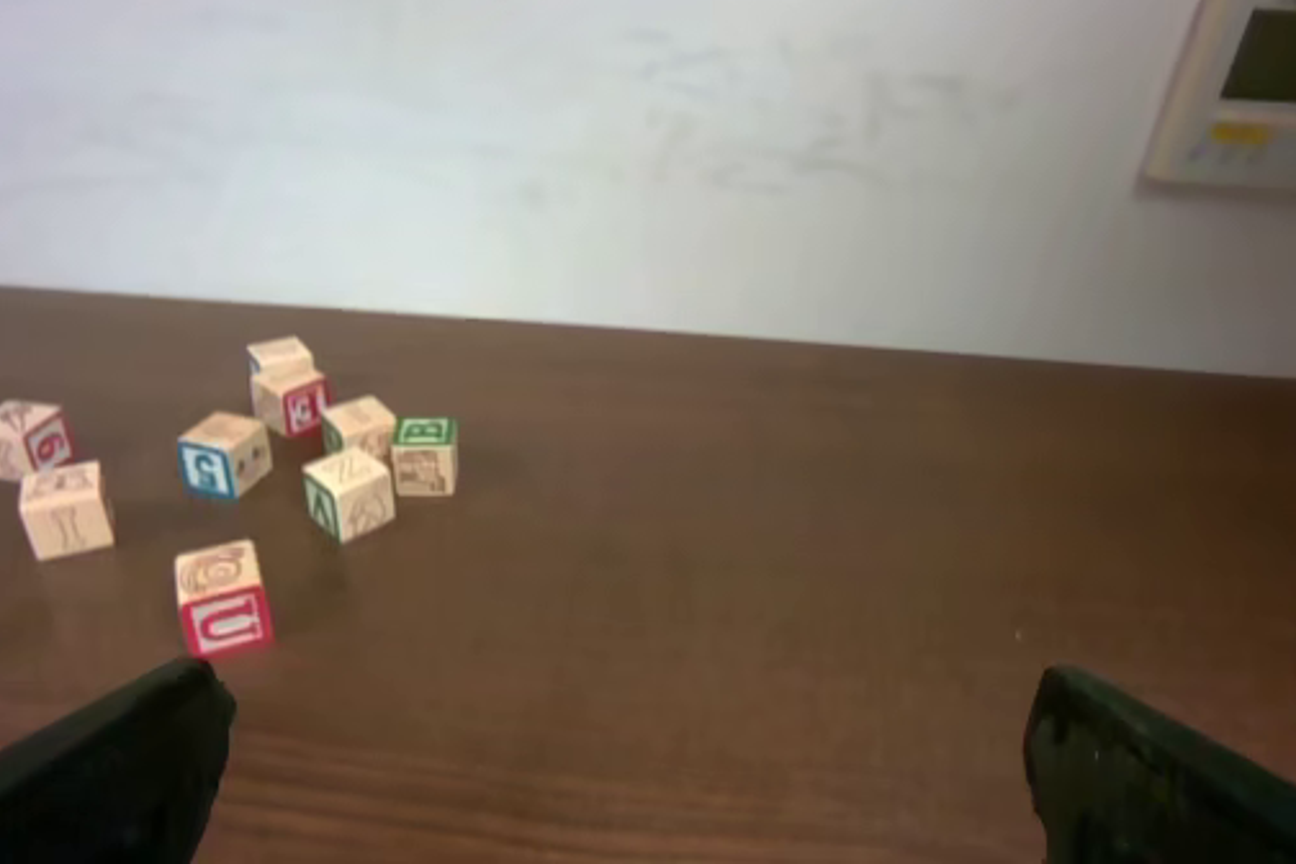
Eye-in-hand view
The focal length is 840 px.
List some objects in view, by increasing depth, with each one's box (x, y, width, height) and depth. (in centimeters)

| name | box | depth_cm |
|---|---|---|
| wooden alphabet block | [175, 540, 98, 118] | 32.2 |
| wooden alphabet block | [18, 463, 95, 98] | 36.8 |
| wooden alphabet block | [303, 447, 93, 96] | 38.9 |
| wooden alphabet block | [177, 411, 96, 88] | 41.1 |
| wooden alphabet block | [391, 417, 67, 79] | 42.3 |
| wooden alphabet block | [321, 396, 75, 67] | 43.9 |
| wooden alphabet block | [252, 370, 80, 67] | 47.1 |
| wooden alphabet block | [247, 337, 67, 38] | 49.9 |

